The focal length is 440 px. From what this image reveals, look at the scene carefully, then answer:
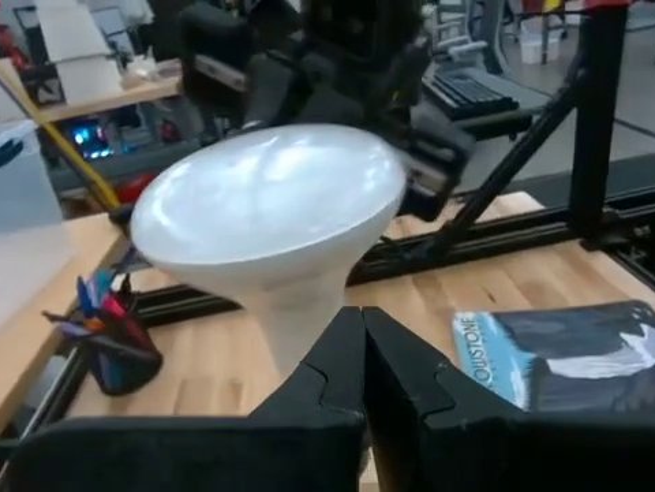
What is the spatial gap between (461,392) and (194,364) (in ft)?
1.810

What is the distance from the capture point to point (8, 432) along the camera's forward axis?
1.737 feet

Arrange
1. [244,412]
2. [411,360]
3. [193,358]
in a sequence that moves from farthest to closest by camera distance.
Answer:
1. [193,358]
2. [244,412]
3. [411,360]

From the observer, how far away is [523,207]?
2.469 ft

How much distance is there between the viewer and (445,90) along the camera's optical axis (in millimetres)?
1196

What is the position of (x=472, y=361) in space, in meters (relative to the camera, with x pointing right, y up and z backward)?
(0.155, -0.124, -0.471)

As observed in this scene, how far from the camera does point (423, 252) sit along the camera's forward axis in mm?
647

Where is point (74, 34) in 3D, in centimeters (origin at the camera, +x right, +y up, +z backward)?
(-114.9, 95.6, -199.4)

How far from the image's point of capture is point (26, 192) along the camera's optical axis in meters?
0.738

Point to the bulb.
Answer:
(270,220)

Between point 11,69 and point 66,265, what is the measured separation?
1623 mm

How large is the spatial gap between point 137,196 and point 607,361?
2.450 metres

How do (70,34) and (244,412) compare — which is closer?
(244,412)

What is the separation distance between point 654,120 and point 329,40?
373.9 cm

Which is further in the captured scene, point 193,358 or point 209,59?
point 193,358

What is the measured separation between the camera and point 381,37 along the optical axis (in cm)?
23.6

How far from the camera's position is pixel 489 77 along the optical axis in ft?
4.213

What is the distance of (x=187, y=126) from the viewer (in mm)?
2573
